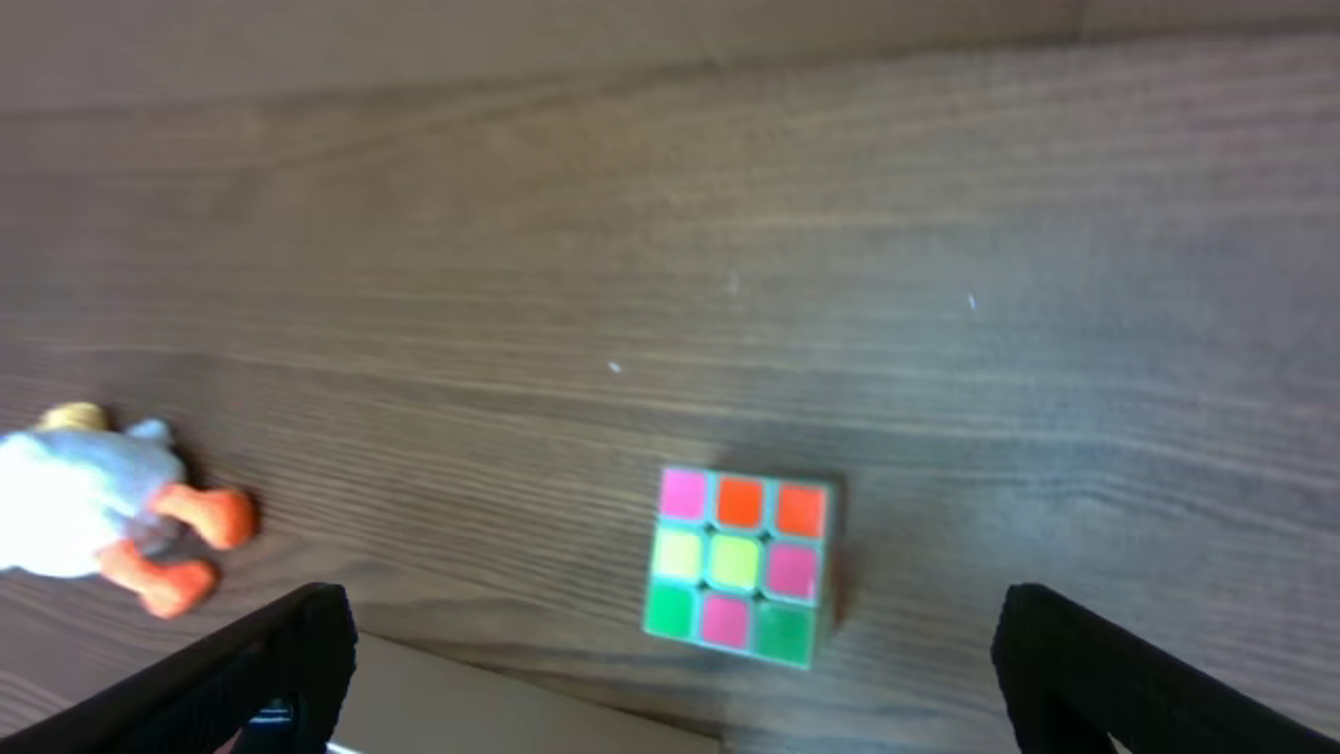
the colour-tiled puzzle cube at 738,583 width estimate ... 57mm
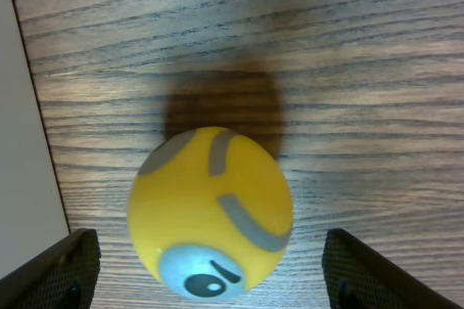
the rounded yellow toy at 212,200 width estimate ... 52mm
